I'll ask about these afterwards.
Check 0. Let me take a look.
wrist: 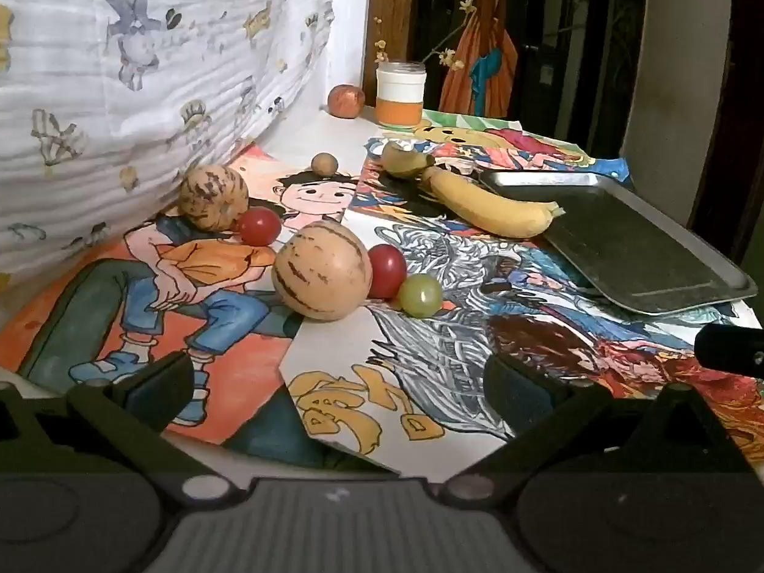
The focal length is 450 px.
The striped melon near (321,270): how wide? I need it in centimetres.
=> 5.1 cm
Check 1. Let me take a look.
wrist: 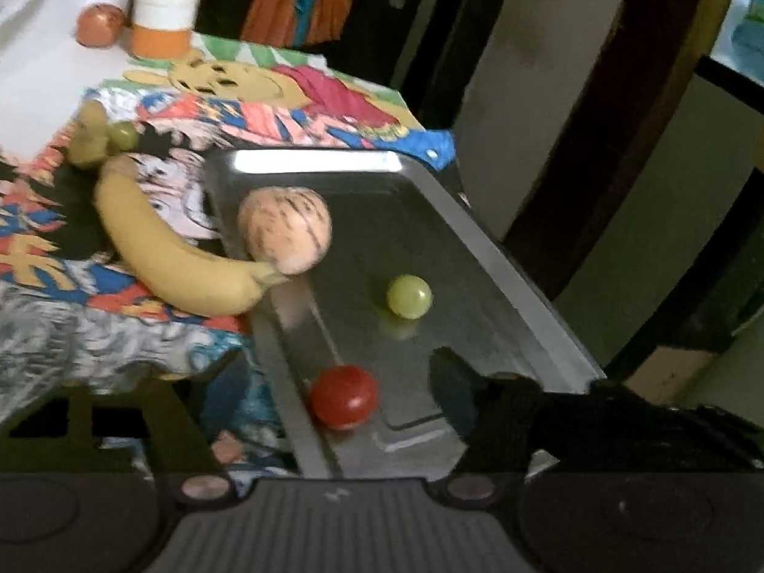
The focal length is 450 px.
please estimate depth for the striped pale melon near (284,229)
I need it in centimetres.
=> 24.4 cm
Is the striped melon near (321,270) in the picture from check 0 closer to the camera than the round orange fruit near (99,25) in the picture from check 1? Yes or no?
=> yes
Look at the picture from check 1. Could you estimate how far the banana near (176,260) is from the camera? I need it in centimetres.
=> 21.4 cm
